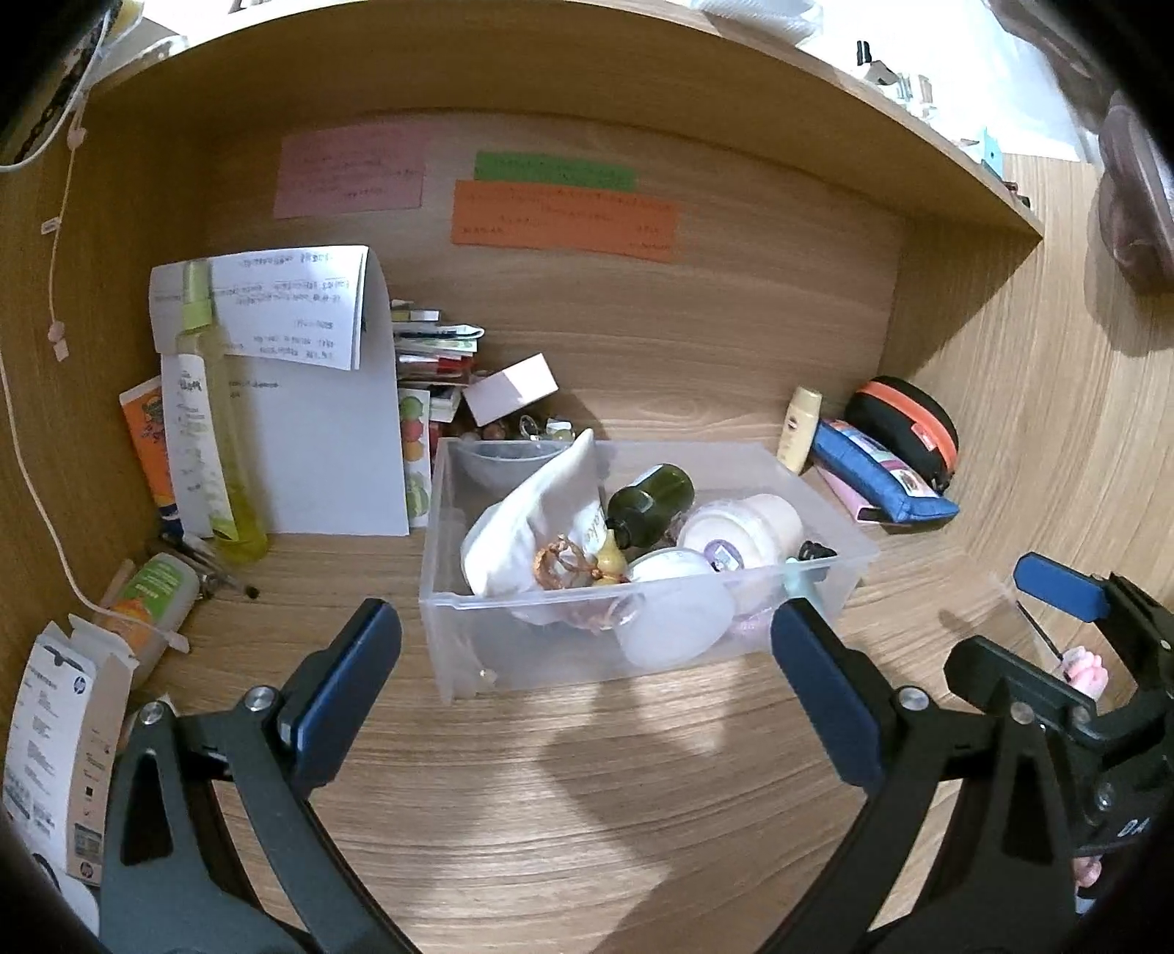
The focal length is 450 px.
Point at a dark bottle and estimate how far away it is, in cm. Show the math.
Position in the image: (642, 508)
Opposite edges: (634, 482), (666, 531)
Size in pixels = sqrt((666 - 634)^2 + (531 - 482)^2) = 59 px
Real size ≈ 3.6 cm
Distance = focal length * real size / size in pixels = 450 * 3.6 / 59 = 27.5 cm
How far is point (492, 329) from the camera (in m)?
0.40
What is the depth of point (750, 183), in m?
0.37
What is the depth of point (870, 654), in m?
0.25
